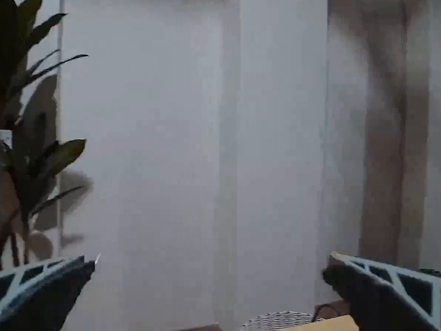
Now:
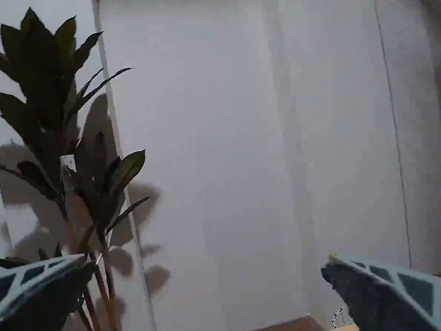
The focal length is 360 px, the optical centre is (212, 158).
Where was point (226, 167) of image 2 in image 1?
[162, 170]
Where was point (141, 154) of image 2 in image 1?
[81, 143]
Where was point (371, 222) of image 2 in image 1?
[288, 244]
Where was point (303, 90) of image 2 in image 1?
[248, 111]
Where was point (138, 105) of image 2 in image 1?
[86, 93]
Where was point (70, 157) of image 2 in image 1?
[8, 133]
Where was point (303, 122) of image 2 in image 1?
[243, 141]
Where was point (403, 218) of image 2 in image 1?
[317, 245]
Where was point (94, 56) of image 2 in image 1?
[52, 37]
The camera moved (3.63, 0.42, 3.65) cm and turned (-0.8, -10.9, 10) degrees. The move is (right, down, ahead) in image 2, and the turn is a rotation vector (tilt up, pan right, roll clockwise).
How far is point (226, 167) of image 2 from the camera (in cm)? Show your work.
Match in image 1: (162, 170)
Lens distortion: small
Corrected for the turn = (162, 170) rotated by (0.8, 10.9, -10) degrees = (233, 167)
Disparity in x = 233 - 226 = 7 px, too small to triangulate
Depth by eye ≈ 175.3 cm
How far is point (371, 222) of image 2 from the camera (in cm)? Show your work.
Match in image 1: (288, 244)
Lens distortion: small
Corrected for the turn = (288, 244) rotated by (0.8, 10.9, -10) degrees = (377, 223)
Disparity in x = 377 - 371 = 6 px, too small to triangulate
Depth by eye ≈ 167.3 cm
